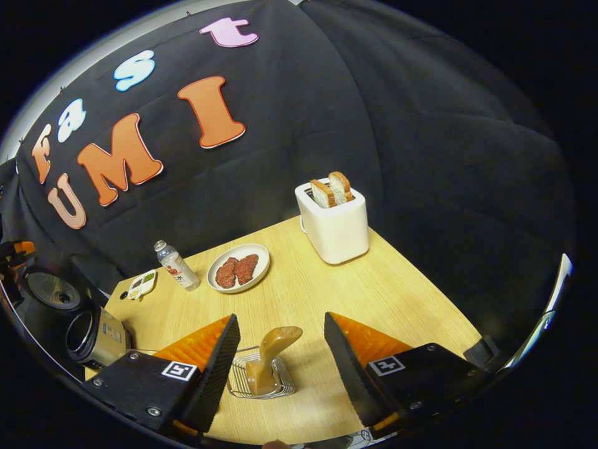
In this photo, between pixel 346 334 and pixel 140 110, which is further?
pixel 140 110

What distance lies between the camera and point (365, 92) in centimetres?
56.9

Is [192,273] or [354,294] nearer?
[354,294]

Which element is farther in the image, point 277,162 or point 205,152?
point 277,162

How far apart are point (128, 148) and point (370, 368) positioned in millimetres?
857

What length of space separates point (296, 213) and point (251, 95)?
21.28 inches

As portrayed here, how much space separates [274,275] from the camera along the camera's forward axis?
0.498 meters

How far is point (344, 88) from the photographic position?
1.893 feet

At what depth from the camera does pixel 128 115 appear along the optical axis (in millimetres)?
405

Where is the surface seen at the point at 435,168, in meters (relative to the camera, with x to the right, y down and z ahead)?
(0.448, -0.206, 0.513)

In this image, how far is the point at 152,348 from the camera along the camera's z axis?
32.2 centimetres

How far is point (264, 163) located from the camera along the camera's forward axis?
66.7cm

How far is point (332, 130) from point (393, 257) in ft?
1.770

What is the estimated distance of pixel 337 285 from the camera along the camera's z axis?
0.411 meters

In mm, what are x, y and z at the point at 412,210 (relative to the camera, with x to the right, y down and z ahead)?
(453, -64, 700)

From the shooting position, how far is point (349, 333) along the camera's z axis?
10.6 centimetres

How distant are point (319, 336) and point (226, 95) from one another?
0.796 m
